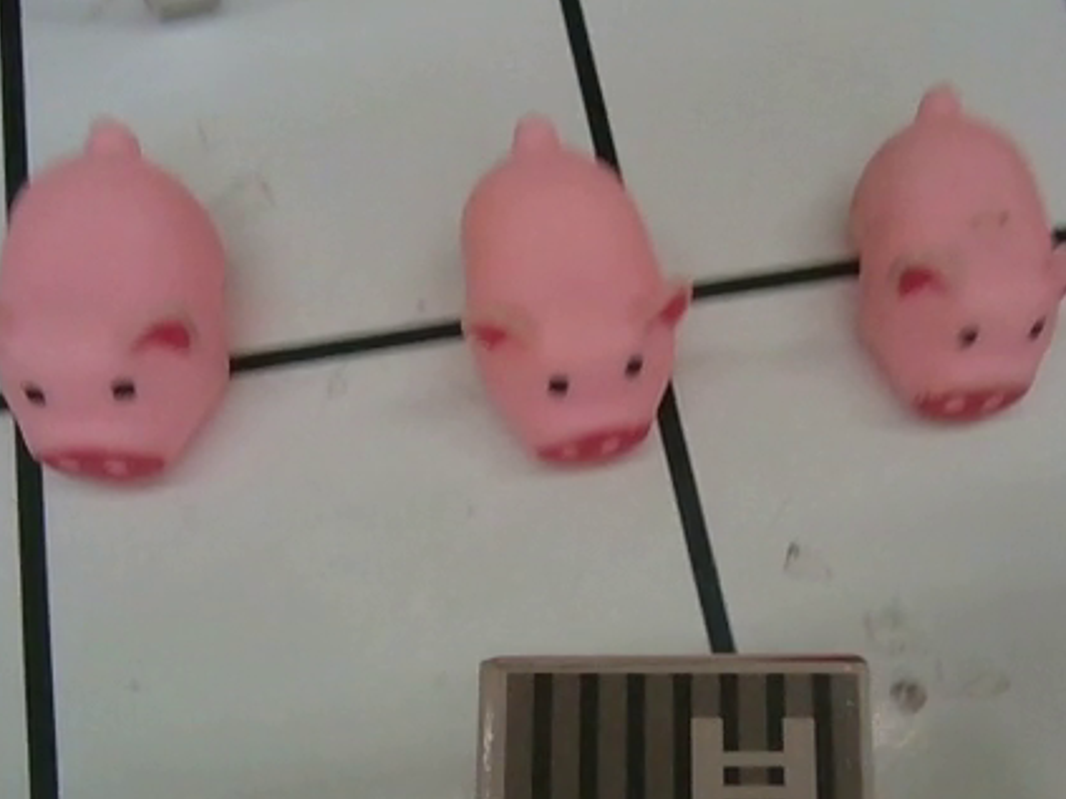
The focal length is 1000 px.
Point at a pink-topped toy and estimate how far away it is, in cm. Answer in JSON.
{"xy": [102, 326], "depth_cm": 13.4}
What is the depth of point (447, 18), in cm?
18.4
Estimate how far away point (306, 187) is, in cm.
17.1
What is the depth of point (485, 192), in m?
0.148
